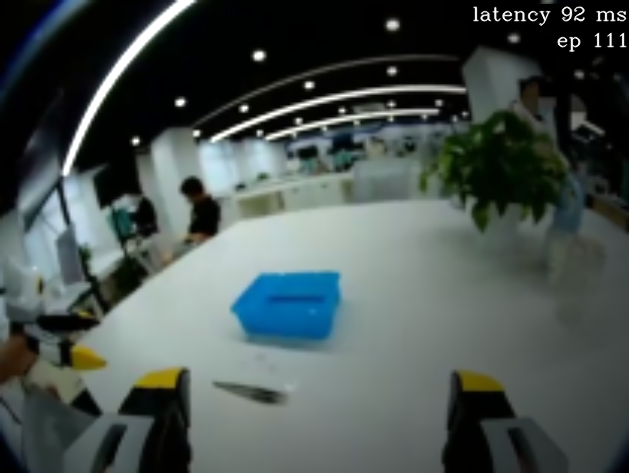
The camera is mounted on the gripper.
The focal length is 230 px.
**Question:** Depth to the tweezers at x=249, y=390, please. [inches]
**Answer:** around 9.5 in

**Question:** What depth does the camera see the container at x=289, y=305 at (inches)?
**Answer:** around 16.3 in

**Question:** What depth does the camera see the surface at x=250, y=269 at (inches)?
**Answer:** around 24.1 in

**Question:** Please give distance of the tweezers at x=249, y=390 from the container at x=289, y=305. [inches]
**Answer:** around 7.6 in

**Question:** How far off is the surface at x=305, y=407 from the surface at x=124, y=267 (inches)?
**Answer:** around 96.0 in

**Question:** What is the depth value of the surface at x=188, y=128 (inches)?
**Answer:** around 128.8 in

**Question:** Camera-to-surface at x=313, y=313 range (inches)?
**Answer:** around 12.1 in

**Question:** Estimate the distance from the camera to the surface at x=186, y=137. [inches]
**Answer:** around 128.7 in

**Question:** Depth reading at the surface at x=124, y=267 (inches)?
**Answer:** around 67.1 in

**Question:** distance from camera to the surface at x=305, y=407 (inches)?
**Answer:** around 8.2 in

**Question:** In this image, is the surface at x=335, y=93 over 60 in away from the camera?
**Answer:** yes

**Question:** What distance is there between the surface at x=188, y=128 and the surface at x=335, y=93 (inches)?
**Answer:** around 110.1 in

